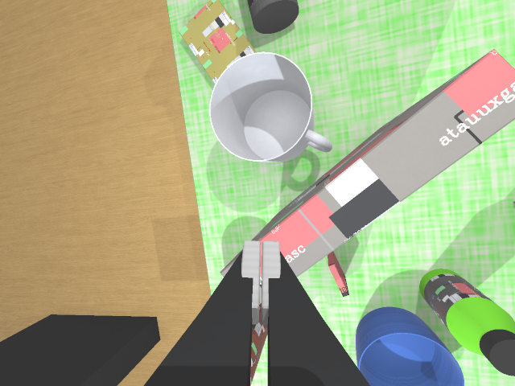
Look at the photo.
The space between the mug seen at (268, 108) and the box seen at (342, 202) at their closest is 16 mm.
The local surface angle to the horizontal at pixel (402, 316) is 84°.
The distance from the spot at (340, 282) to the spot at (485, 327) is 123 mm.
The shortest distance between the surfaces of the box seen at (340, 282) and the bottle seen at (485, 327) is 88 mm.
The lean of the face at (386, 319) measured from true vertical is 4°.
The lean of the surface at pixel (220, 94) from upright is 0°.
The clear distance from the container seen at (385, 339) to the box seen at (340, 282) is 52 mm.
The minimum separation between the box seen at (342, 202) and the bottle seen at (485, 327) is 147 mm.
